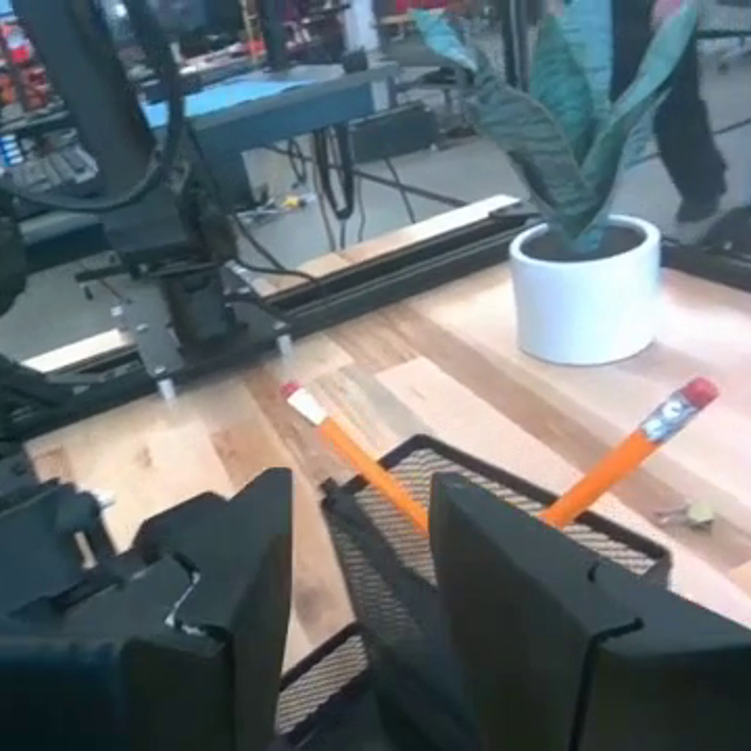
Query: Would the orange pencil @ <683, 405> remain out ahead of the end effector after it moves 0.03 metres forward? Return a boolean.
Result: true
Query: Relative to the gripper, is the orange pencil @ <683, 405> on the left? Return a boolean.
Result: false
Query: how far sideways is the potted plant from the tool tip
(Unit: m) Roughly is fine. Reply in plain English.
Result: From here, 0.15 metres right.
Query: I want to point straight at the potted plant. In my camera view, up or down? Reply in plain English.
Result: Looks like up.
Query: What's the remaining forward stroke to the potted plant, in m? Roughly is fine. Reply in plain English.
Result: 0.34 metres or so.
